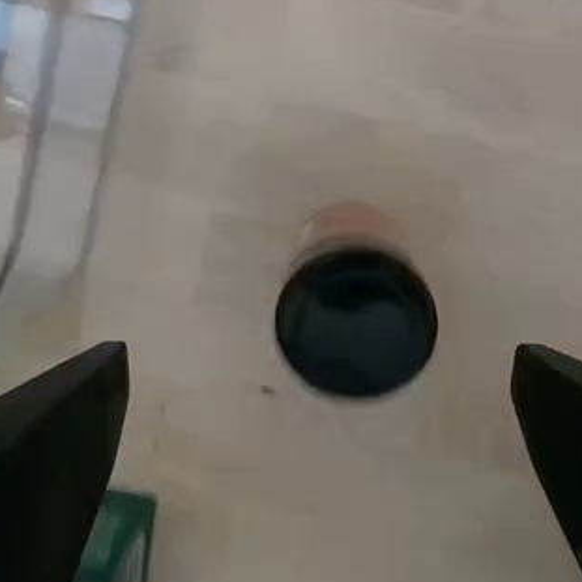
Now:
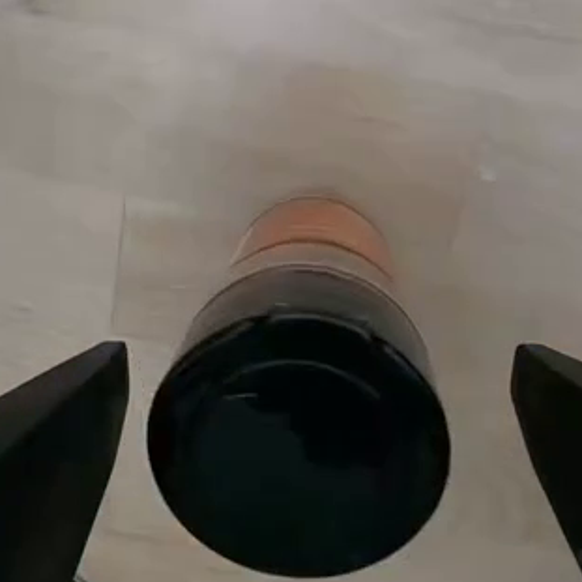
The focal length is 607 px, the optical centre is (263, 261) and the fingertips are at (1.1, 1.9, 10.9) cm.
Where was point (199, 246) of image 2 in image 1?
[261, 238]
